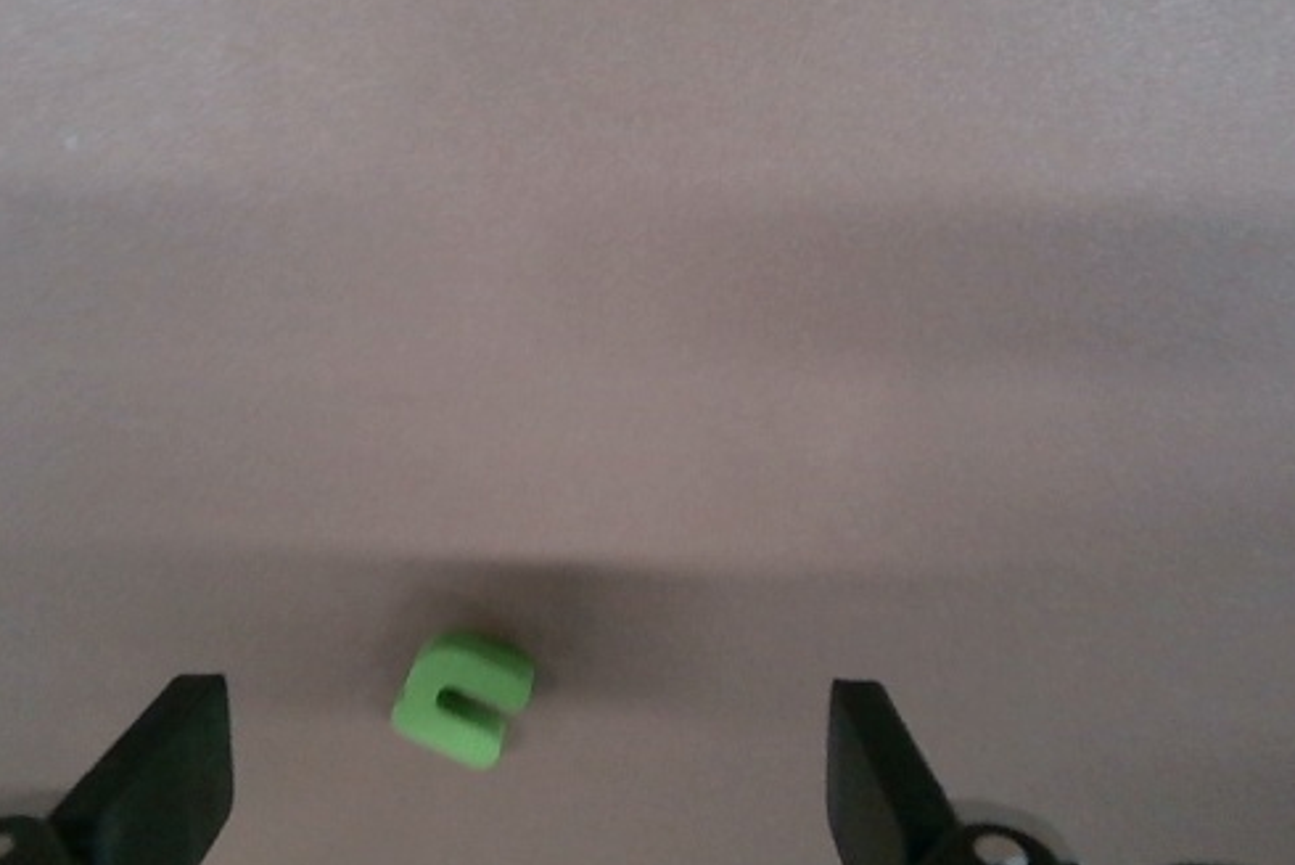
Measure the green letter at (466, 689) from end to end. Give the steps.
True span ≈ 2.6 cm
Opposite edges: (436, 750), (493, 636)
Apparent span = sqrt((493 - 436)^2 + (750 - 636)^2) = 127 px
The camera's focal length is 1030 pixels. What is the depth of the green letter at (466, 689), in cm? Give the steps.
Depth = focal length * true span / apparent span = 1030 * 2.6 / 127 = 21.1 cm
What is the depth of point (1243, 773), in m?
0.22
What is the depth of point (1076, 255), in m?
0.20
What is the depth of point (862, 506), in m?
0.21
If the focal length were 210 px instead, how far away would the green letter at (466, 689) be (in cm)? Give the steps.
Depth = focal length * true span / apparent span = 210 * 2.6 / 127 = 4.3 cm
